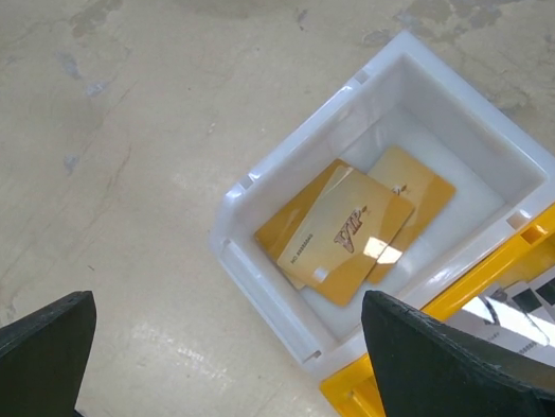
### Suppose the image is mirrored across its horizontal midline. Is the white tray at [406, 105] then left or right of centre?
Right

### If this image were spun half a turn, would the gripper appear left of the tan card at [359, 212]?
No

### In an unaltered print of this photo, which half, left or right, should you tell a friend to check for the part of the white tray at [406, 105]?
Right

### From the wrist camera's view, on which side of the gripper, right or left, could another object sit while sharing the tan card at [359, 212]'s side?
Right

